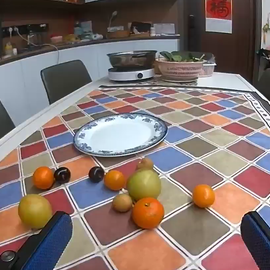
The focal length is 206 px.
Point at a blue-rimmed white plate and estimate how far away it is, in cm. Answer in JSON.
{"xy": [120, 134], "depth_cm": 47.1}
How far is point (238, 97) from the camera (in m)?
0.75
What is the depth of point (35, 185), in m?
0.30
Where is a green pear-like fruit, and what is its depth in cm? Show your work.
Pixel: (144, 184)
Opposite edges: (127, 187), (161, 182)
Size in the image = √((161 − 127)² + (187 − 182)²) = 34 px
Physical size ≈ 4.6 cm
Distance from the camera = focal length × physical size / size in the image = 206 × 4.6 / 34 = 27.9 cm
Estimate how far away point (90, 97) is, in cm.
77.6
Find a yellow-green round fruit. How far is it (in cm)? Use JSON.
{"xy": [35, 210], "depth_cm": 22.3}
